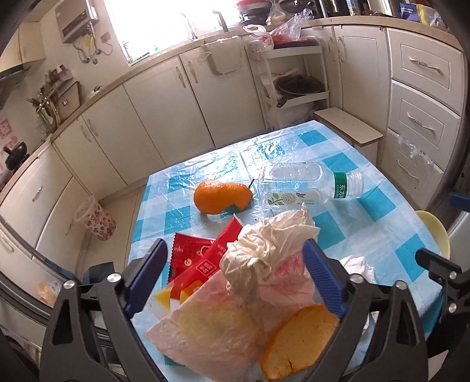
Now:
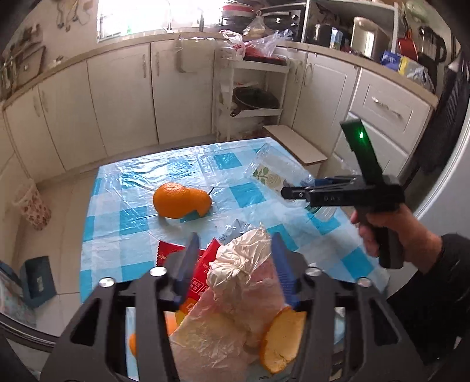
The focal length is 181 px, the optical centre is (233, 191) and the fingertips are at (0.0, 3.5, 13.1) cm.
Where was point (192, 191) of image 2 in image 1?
[229, 186]
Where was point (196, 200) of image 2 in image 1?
[234, 194]
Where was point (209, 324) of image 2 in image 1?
[217, 311]
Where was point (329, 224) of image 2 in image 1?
[383, 206]
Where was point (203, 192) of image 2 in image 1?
[242, 185]
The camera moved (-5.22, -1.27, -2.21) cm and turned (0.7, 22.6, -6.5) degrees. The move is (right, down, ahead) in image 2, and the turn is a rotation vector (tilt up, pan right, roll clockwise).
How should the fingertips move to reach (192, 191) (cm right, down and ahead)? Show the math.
In image 1: (229, 186)
Lens distortion: small
Without the rotation = (229, 186) rotated by (-0.7, -22.6, 6.5) degrees = (154, 183)
Disparity in x = 154 − 192 = -38 px
Pixels from centre = 154 − 233 = -79 px
Depth = (focal length × move right − pixels from centre × move ahead) / disparity = (181 × (-5.22) − (-79) × (-2.21)) / (-38) = (-944.82 − 174.59) / (-38) = -1119.41 / (-38) = 29.5 cm
Right of the camera ≈ -6.8 cm
Down from the camera ≈ 0.1 cm
From the fingertips = (right, down, depth) − fingertips = (-6.8, 0.1, 29.5) − (0.0, 3.5, 13.1) = (-6.8, -3.4, 16.4) cm
Is that point where the fingertips would close? no
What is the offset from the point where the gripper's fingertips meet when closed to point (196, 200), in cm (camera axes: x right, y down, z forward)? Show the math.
In image 1: (234, 194)
Lens distortion: small
Without the rotation = (234, 194) rotated by (-0.7, -22.6, 6.5) degrees = (158, 192)
Disparity in x = 158 − 196 = -38 px
Pixels from centre = 158 − 233 = -75 px
Depth = (focal length × move right − pixels from centre × move ahead) / disparity = (181 × (-5.22) − (-75) × (-2.21)) / (-38) = (-944.82 − 165.75) / (-38) = -1110.57 / (-38) = 29.2 cm
Right of the camera = (x − centre x) × depth / focal length = (196 − 233) × 29.2 / 181 = -6.0 cm
Down from the camera = (y − centre y) × depth / focal length = (200 − 191) × 29.2 / 181 = 1.5 cm
From the fingertips = (right, down, depth) − fingertips = (-6.0, 1.5, 29.2) − (0.0, 3.5, 13.1) = (-6.0, -2.0, 16.1) cm
Is that point where the fingertips would close? no
